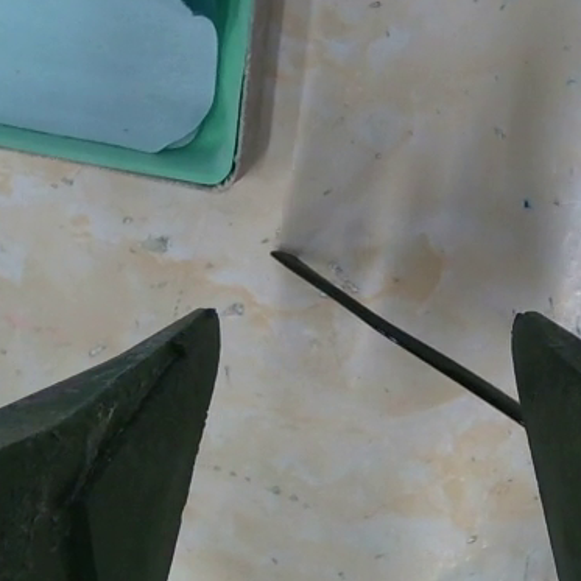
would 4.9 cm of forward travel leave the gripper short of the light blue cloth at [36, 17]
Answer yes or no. yes
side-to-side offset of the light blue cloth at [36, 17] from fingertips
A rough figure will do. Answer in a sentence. The horizontal offset in the image from the tool tip to the light blue cloth at [36, 17] is 9 cm left.
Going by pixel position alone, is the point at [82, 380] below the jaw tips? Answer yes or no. Yes.
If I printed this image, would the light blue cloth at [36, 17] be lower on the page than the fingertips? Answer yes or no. No.
